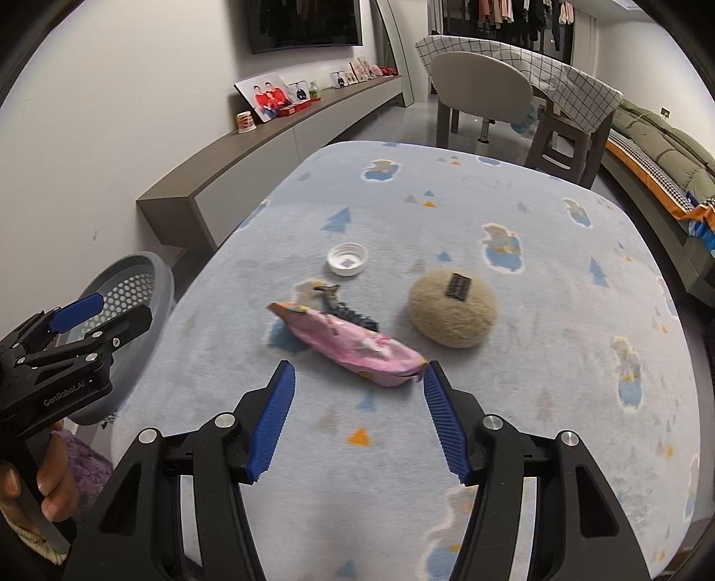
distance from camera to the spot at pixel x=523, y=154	164 centimetres
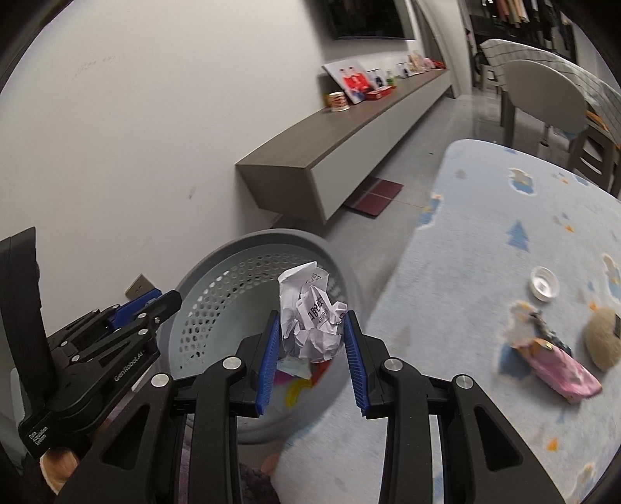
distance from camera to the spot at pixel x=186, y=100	51 centimetres
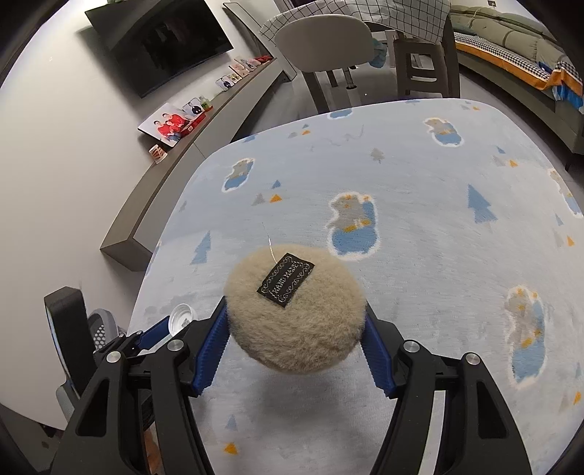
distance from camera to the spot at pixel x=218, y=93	143 centimetres
